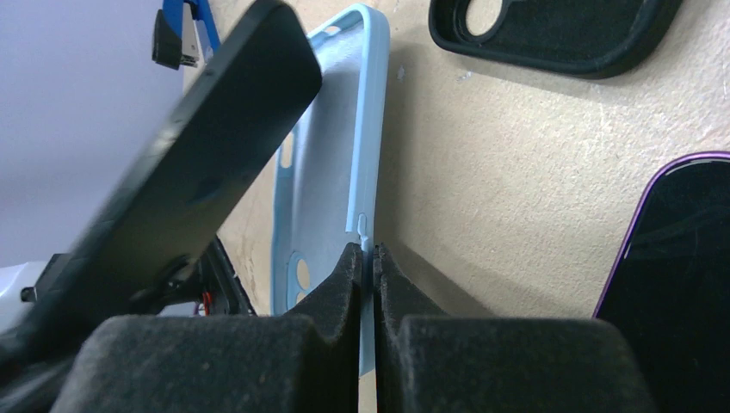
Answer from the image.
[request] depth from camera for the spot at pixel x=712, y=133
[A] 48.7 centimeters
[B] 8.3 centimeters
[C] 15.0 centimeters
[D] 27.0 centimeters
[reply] B
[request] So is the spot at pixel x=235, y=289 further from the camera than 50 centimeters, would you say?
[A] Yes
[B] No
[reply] B
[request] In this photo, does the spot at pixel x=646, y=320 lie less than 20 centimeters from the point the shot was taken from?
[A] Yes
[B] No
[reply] A
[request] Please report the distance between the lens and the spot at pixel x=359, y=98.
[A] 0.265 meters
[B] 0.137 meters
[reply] B
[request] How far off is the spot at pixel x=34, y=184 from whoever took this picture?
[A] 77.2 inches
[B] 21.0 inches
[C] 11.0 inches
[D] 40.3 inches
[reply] B
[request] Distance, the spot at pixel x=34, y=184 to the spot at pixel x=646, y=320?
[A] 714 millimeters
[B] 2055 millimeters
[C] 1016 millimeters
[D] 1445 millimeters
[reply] A
